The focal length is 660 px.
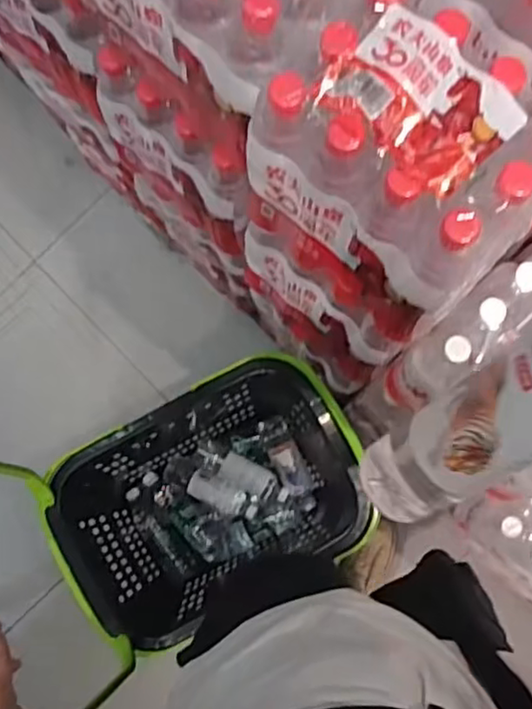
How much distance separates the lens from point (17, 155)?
169.6 cm

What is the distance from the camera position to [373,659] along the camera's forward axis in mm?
489

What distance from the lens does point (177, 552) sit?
1.393 meters

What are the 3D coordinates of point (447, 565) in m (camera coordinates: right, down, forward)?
(0.256, 0.300, 0.905)

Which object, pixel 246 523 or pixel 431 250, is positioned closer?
pixel 431 250

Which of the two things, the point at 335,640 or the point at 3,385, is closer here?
the point at 335,640

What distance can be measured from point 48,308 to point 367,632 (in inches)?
55.61

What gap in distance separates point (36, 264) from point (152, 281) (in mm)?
301

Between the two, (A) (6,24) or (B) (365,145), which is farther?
(A) (6,24)

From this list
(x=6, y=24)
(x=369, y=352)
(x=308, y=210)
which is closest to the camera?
(x=308, y=210)

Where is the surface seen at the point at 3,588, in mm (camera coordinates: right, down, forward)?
(-713, 638, 1700)

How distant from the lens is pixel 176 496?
4.646 ft

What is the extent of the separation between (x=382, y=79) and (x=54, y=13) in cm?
52.3

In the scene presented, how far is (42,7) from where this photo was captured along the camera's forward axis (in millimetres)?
915

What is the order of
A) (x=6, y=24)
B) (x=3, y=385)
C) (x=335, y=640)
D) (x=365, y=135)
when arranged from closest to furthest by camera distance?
(x=335, y=640) < (x=365, y=135) < (x=6, y=24) < (x=3, y=385)

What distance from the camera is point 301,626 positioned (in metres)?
0.575

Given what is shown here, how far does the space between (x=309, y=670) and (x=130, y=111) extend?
27.34 inches

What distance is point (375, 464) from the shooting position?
44.5 cm

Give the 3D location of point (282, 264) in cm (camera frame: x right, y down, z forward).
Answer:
(1.9, -10.9, 85.9)

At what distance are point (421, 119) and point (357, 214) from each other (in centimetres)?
9.1

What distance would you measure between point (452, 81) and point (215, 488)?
99.4cm

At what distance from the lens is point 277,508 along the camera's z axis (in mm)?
1405

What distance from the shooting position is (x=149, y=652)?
1.063 meters
